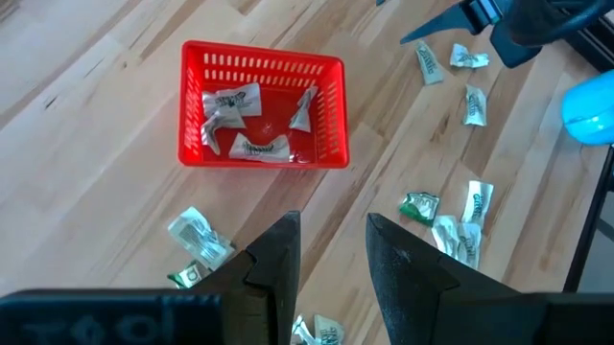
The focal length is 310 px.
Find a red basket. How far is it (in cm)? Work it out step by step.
Location: (221, 66)
Edges: (179, 103), (345, 106)
Apparent span = √((345 − 179)² + (106 − 103)²) = 166 px
True span ≈ 15.1 cm
Distance = focal length × true span / apparent span = 310 × 15.1 / 166 = 28.2 cm
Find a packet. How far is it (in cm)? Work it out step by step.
Location: (273, 152)
Edges: (231, 147), (289, 149)
Apparent span = √((289 − 231)² + (149 − 147)²) = 58 px
True span ≈ 6.0 cm
Distance = focal length × true span / apparent span = 310 × 6.0 / 58 = 32.1 cm
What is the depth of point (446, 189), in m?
0.391
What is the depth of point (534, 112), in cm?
46.1
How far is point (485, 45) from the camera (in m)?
0.453
